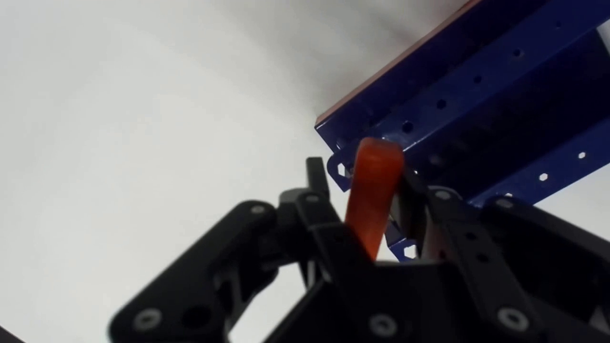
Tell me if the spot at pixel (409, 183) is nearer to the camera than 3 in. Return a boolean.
false
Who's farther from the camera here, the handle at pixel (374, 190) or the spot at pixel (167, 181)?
Of the handle at pixel (374, 190) and the spot at pixel (167, 181), the camera is farther from the spot at pixel (167, 181).
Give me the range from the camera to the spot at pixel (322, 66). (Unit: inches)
The camera sees the spot at pixel (322, 66) at a depth of 9.6 in.
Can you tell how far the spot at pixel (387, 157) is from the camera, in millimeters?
The camera is separated from the spot at pixel (387, 157) by 145 mm.
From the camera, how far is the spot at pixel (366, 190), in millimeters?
The z-distance from the camera to the spot at pixel (366, 190) is 150 mm.
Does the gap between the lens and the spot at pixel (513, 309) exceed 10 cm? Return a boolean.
false
